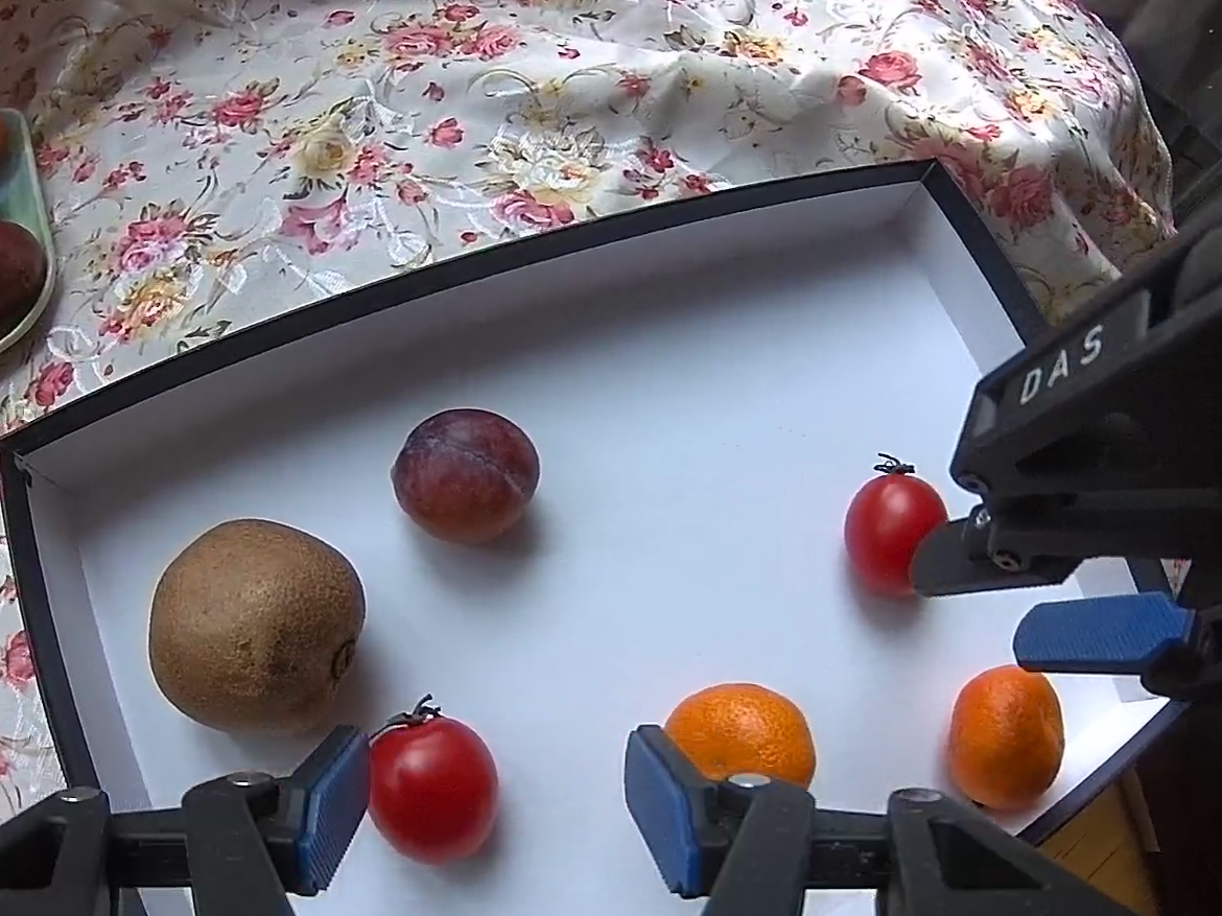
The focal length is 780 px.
Trimming the image from the top edge downward, which of the red tomato at (432, 802) or the brown kiwi stays visible longer?

The red tomato.

In top-left-origin pixel coordinates, is the y of the red tomato at (432, 802) minus the y of the brown kiwi positive or negative?

Positive.

